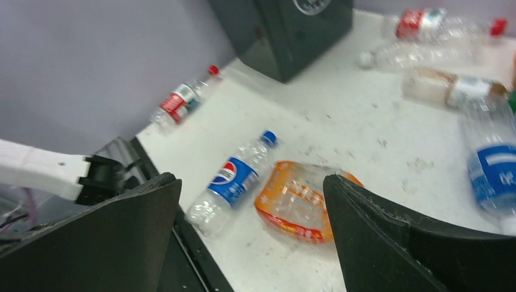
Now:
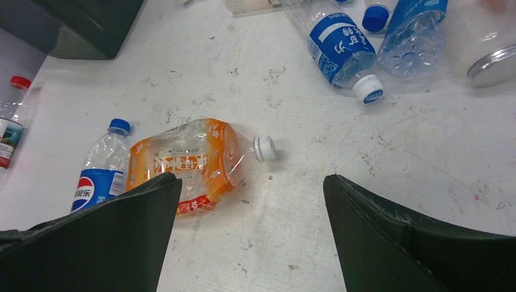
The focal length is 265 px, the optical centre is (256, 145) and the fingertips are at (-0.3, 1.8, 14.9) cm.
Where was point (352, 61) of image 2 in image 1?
[514, 195]
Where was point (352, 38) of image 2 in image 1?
out of view
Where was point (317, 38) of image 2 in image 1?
[484, 158]
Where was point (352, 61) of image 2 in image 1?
[513, 195]
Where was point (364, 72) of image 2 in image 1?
out of view
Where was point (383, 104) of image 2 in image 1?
out of view
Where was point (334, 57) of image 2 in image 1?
[495, 183]
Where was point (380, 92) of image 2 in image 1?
out of view
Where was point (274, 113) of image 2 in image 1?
[404, 197]
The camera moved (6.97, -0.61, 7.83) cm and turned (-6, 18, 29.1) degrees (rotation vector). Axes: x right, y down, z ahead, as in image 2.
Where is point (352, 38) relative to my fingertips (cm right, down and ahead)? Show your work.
In image 1: out of view, so can't triangulate
Estimated depth ≈ 30.6 cm
Right of the camera ≈ 11.2 cm
Down from the camera ≈ -12.5 cm
Offset = (right, down, depth) − fingertips = (11.2, -12.5, 30.6) − (-0.3, 1.8, 14.9) = (11.5, -14.3, 15.7) cm
Would closing now pinch that exact spot? no
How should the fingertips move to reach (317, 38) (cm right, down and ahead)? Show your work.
In image 1: (484, 158)
Lens distortion: small, but there's too little parallax to triangulate reliably
Estimated depth ≈ 33.0 cm
Right of the camera = (x − centre x) × depth ÷ focal length = (317 − 256) × 33.0 ÷ 265 = 7.6 cm
Down from the camera = (y − centre y) × depth ÷ focal length = (38 − 145) × 33.0 ÷ 265 = -13.3 cm
Offset = (right, down, depth) − fingertips = (7.6, -13.3, 33.0) − (-0.3, 1.8, 14.9) = (7.9, -15.1, 18.1) cm
Would closing now pinch that exact spot? no
